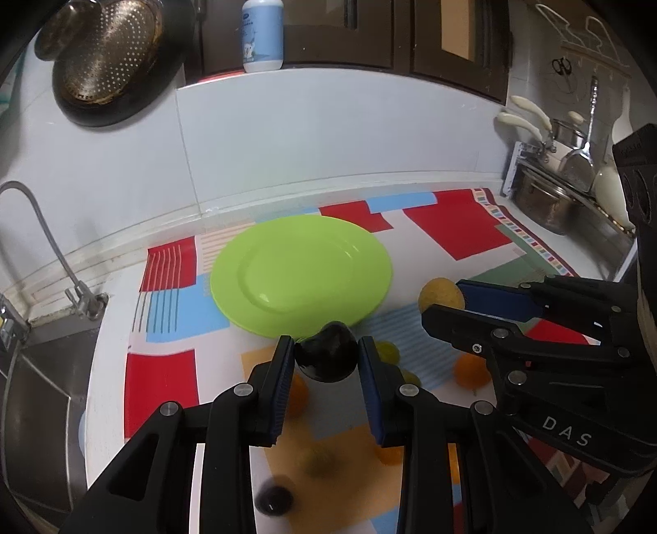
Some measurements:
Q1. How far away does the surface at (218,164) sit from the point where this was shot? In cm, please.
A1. 31.7

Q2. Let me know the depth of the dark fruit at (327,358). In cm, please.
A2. 10.7

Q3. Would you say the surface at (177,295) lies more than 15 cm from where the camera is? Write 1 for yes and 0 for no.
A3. 1

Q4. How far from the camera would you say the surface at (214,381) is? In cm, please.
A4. 20.7

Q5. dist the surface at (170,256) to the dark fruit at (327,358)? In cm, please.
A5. 33.3

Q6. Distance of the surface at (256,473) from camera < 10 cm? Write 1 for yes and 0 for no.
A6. 0

